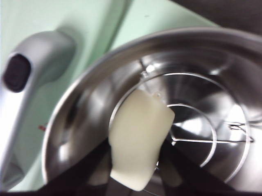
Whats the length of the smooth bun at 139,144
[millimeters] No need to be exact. Around 53 mm
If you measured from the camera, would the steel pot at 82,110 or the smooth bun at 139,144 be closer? The smooth bun
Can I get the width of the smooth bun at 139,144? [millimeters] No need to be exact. Around 30 mm
